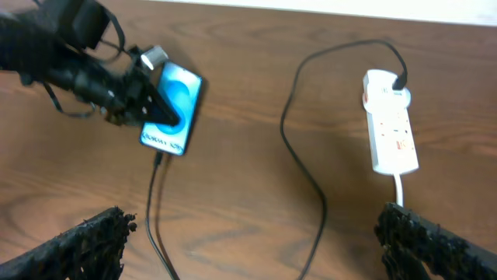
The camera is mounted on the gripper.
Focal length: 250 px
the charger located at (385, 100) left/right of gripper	Right
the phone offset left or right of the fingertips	13.5cm left
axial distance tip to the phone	30.3cm
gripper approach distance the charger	33.2cm
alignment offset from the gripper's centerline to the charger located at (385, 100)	22.8cm right, then 4.3cm down
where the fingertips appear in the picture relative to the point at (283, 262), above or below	Above
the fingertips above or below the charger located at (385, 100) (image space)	Below
